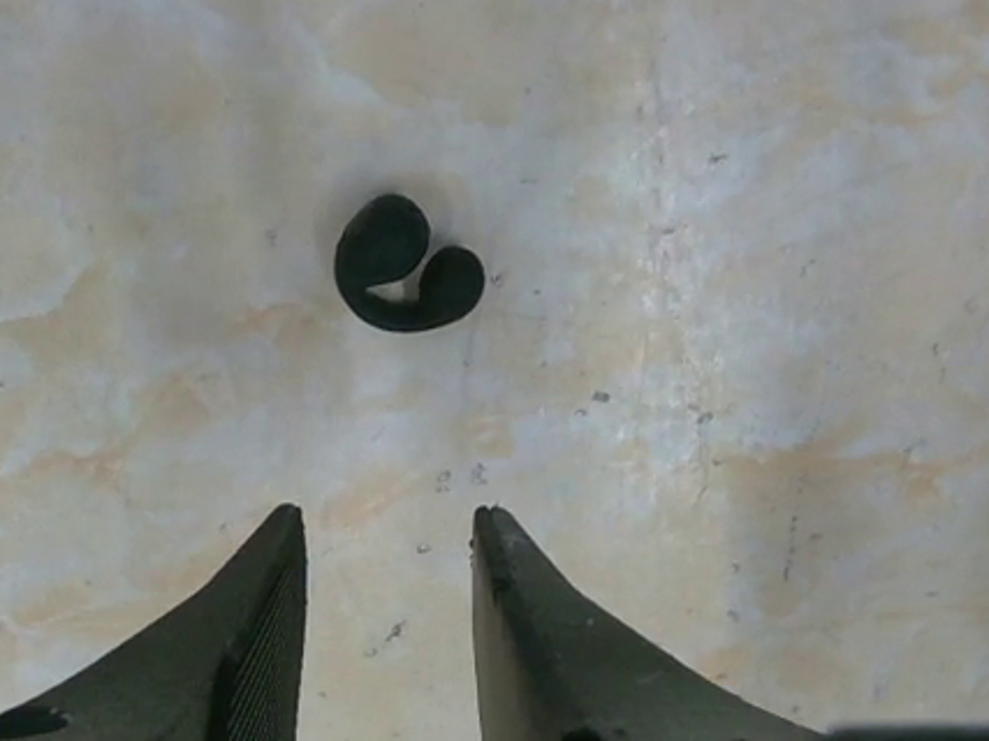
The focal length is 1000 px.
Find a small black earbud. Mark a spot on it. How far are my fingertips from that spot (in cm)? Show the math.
Where the fingertips would meet: pixel (389, 533), depth ≈ 14.9 cm
Small black earbud: pixel (383, 246), depth ≈ 17.4 cm
Forward = object depth − fingertip depth = 17.4 − 14.9 = 2.5 cm
Right of the fingertips ≈ -0.1 cm
Down from the fingertips ≈ -4.6 cm
Distance = √(forward² + right² + down²) = √(2.5² + (-0.1)² + (-4.6)²) = 5.2 cm
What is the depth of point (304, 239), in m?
0.181
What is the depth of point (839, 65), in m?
0.179
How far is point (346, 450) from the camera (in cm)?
19.6
